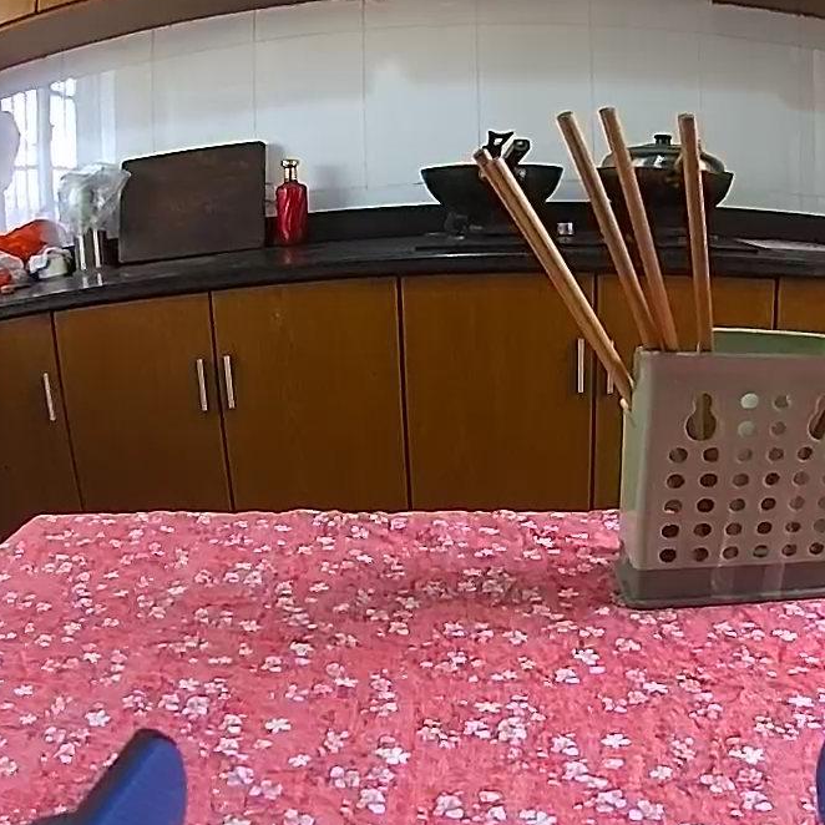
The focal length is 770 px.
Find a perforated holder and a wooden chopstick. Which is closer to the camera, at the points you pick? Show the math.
Perforated holder: pixel (745, 435), depth: about 37.0 cm
Wooden chopstick: pixel (517, 203), depth: about 31.5 cm
Compare the depths: 31.5 < 37.0
Closer: wooden chopstick
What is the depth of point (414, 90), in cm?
170.7
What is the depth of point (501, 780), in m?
0.28
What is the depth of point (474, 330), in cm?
141.3
